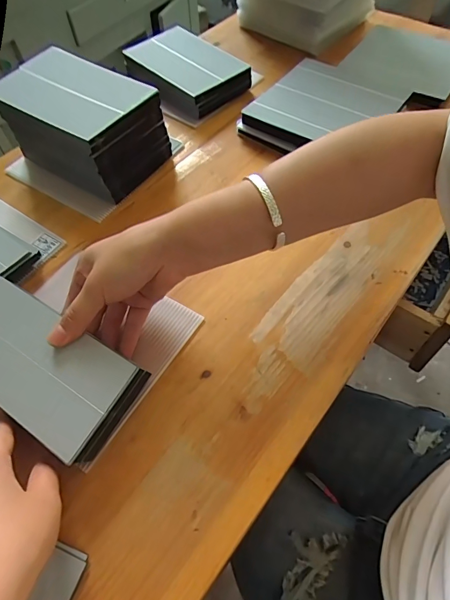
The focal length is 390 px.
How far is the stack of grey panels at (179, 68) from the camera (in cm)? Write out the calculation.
Endpoints: (132, 45), (231, 101)
Physical span ≈ 16.4 cm
Span in pixels = sqrt((231 - 132)^2 + (101 - 45)^2) = 114 px
Depth = focal length * physical span / span in pixels = 390 * 16.4 / 114 = 56.1 cm
